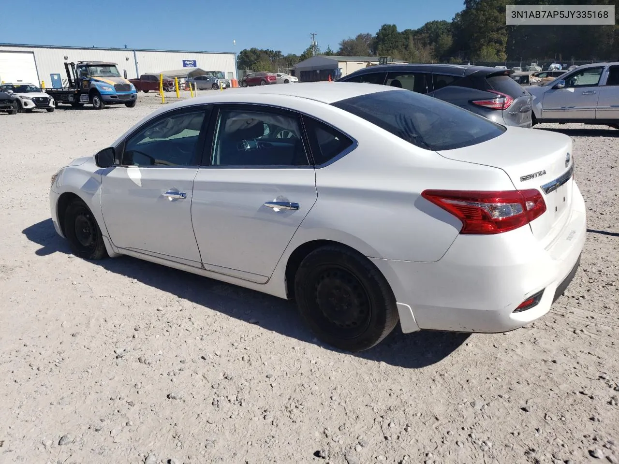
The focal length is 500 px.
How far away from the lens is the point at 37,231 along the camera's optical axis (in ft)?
19.7

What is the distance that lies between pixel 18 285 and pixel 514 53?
87704 millimetres

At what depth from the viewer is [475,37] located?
7669 centimetres

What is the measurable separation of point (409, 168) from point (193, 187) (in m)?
1.69

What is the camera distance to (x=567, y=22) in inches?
2608

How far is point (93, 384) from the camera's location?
301 cm

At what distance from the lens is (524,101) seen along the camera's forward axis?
883cm

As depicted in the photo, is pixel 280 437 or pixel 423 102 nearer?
pixel 280 437

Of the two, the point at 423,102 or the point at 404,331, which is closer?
the point at 404,331

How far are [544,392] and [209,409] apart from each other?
1.83 m

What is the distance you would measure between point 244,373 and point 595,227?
4008mm

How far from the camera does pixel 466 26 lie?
256ft

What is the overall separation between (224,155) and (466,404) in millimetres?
2299

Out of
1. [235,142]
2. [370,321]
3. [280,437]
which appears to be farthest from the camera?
[235,142]

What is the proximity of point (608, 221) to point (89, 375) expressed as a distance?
16.8 feet

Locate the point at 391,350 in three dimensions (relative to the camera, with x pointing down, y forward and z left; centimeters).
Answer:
(76, 322, -53)

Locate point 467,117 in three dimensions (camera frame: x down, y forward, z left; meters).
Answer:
(-0.84, 3.65, -1.16)

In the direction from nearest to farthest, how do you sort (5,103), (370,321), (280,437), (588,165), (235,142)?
(280,437) → (370,321) → (235,142) → (588,165) → (5,103)

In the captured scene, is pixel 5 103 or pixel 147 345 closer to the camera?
pixel 147 345

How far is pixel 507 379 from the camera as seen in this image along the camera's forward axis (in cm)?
285

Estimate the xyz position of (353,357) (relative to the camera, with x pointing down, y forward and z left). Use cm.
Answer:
(80, 316, -28)

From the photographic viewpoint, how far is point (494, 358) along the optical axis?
10.0 ft

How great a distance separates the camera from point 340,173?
2.99 meters
